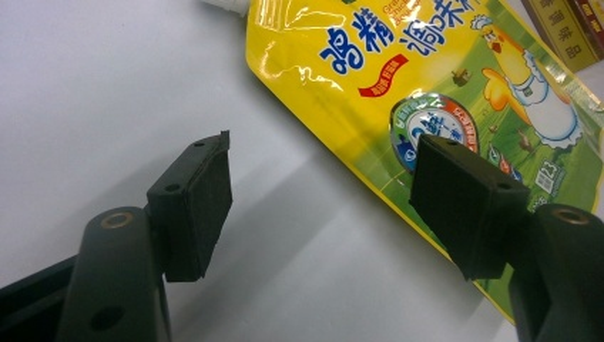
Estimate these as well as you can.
Question: How far is the pouch near (428, 86) located from the point at (59, 93) (inches)?
Answer: Approx. 5.8 in

Question: What's the camera's distance to the pouch near (428, 86) (inches)?
Answer: Approx. 5.4 in

Question: Can you tell how far the point at (67, 97) is from the camera (inches)?
Answer: Approx. 4.3 in

Question: If I'm looking through this camera, how far away is the point at (59, 93) (inches)?
Answer: Approx. 4.3 in

Question: Check if the point at (93, 161) is closer to camera than the point at (398, 235). Yes or no?
Answer: Yes

Question: Identify the one closer to the camera: the point at (221, 67) or the point at (42, 244).
Answer: The point at (42, 244)

